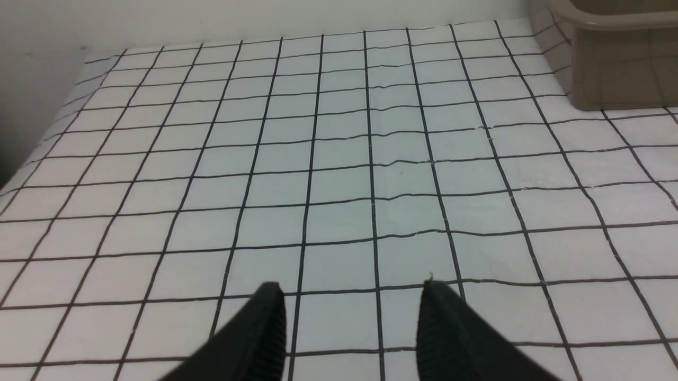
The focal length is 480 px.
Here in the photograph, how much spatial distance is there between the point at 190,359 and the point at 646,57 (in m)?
0.396

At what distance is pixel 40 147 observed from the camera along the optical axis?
442mm

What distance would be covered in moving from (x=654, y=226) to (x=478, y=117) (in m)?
0.159

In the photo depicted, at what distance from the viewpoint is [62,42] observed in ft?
1.877

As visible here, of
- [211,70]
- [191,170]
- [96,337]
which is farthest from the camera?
[211,70]

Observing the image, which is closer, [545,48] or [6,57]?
[545,48]

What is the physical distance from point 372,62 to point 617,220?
288mm

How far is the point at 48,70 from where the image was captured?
59.7 cm

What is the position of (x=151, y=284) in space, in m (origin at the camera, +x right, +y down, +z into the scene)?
(-0.121, 0.057, 0.308)

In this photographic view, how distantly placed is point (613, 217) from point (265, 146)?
26.6 cm

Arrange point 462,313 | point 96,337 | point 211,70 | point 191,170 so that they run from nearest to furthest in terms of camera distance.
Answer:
point 462,313 < point 96,337 < point 191,170 < point 211,70

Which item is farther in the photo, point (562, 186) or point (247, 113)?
point (247, 113)

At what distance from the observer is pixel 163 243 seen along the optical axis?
1.094 ft

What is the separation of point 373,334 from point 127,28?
48.3 cm

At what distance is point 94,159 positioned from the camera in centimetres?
41.8

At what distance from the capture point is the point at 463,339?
87mm

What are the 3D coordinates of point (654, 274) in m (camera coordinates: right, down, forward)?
(0.182, 0.046, 0.279)

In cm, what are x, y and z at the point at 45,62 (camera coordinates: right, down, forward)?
(-36.4, -16.5, 59.0)

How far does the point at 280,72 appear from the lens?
0.505 m

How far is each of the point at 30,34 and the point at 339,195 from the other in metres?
0.462

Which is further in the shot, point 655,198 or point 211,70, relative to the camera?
point 211,70

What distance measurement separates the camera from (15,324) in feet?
0.961

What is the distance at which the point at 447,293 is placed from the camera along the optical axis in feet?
0.353
